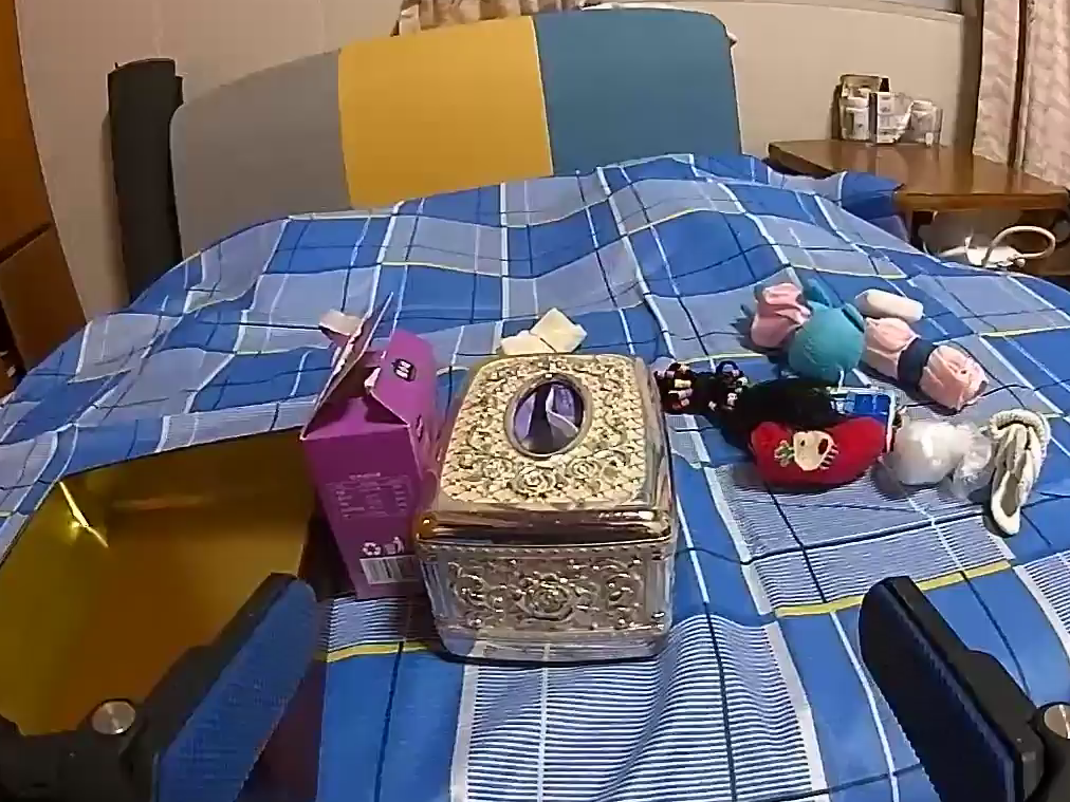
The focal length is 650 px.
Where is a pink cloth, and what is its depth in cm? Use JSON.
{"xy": [782, 309], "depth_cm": 58.2}
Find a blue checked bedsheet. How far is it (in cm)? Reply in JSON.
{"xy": [730, 771], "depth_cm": 25.7}
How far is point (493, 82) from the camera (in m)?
1.084
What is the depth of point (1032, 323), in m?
0.631
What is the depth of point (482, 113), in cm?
109.3
